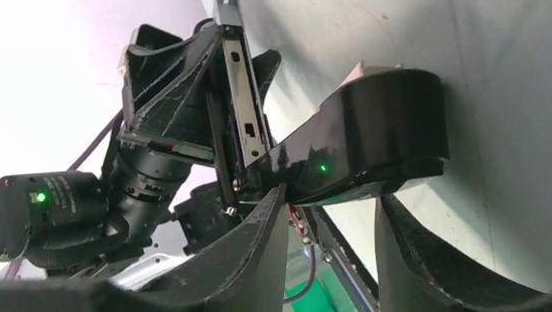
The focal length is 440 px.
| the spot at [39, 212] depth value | 12 inches |
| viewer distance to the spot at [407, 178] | 4 inches |
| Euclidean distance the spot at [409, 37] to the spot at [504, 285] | 3 inches |
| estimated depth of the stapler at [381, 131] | 4 inches |
